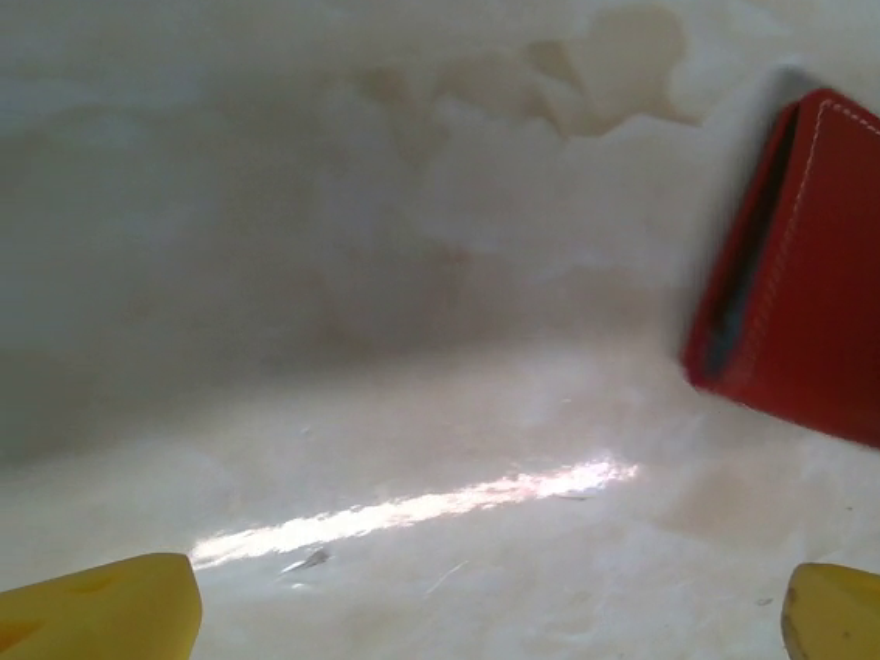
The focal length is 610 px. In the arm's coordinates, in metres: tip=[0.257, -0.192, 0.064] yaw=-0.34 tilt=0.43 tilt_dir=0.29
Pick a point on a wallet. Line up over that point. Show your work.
Wallet: pixel (843, 322)
Spot straight below the gripper: (413, 473)
Gap right in the image ≈ 0.105 m
Gap up in the image ≈ 0.034 m
Image right, in the arm's axes = (cos(yaw), sin(yaw)) = (cos(-0.34), sin(-0.34)) = (0.943, -0.333)
Image up, in the arm's axes = (-sin(yaw), cos(yaw)) = (0.333, 0.943)
Move = gap right × image right + gap up × image up = 0.105 × (0.943, -0.333) + 0.034 × (0.333, 0.943) = (0.110, -0.003) m
Target = tip + move = (0.257, -0.192) + (0.110, -0.003) = (0.367, -0.195) m
Distance to move = √(0.110² + (-0.003)²) = 0.110 m
Lined up before the move (within 0.02 m)? 0.110 ≥ 0.02, so no
